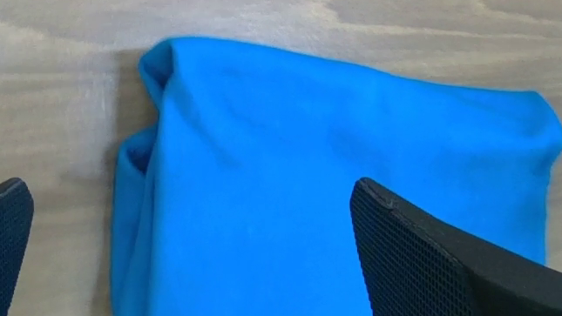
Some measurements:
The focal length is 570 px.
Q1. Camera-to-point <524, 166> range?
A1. Roughly 32.5cm.

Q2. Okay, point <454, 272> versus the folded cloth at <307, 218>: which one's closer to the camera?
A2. Point <454, 272>.

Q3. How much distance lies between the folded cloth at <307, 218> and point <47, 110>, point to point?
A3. Roughly 12.8cm.

